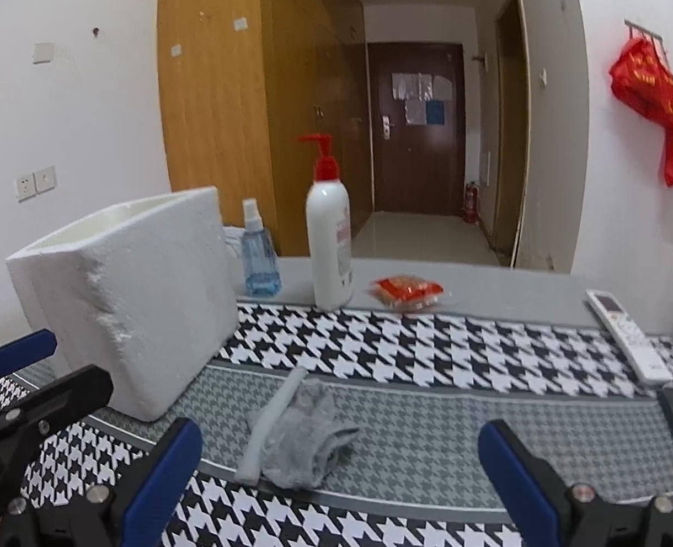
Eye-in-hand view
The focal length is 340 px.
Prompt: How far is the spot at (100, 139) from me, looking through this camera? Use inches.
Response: 42.8

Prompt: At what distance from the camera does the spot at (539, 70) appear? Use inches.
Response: 51.6

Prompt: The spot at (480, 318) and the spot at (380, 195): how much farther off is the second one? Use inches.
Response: 137.6

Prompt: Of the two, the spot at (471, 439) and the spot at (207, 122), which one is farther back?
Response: spot at (207, 122)

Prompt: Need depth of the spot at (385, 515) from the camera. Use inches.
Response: 6.4

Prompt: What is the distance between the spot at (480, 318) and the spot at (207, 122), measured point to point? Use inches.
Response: 58.8

